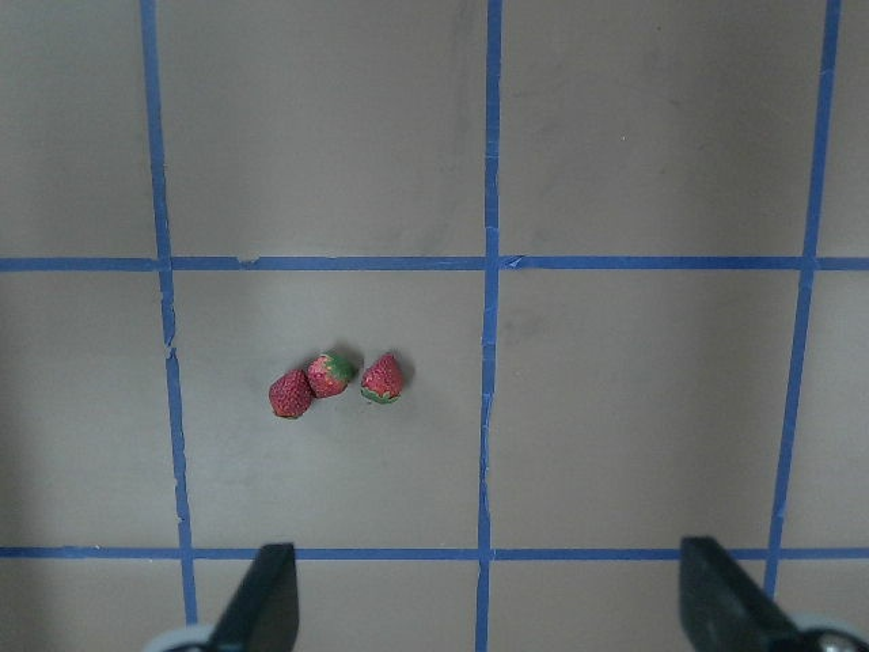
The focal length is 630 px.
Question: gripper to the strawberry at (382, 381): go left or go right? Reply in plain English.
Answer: From the hand's current position, the strawberry at (382, 381) is to the left.

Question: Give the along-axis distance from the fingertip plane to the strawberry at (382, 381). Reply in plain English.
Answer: Counting only the direction the gripper points, the strawberry at (382, 381) is ahead of the jaw tips by 299 millimeters.

